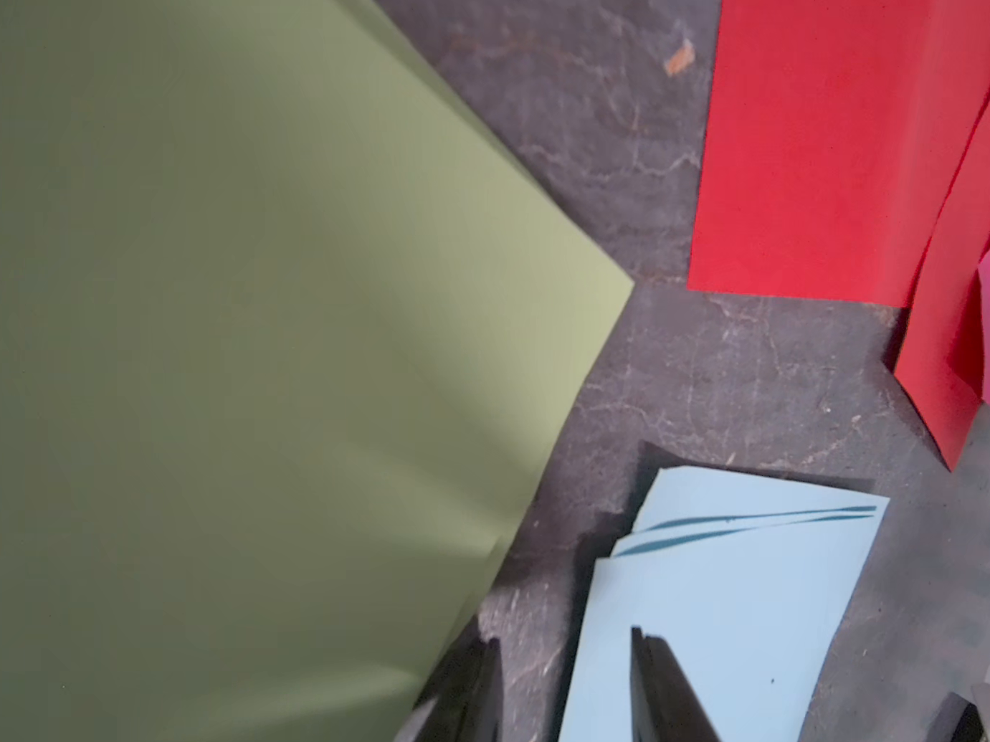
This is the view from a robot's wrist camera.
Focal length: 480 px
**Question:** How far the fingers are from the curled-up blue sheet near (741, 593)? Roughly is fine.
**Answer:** 8 cm

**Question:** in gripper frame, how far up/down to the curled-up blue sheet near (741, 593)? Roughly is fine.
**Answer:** down 3 cm

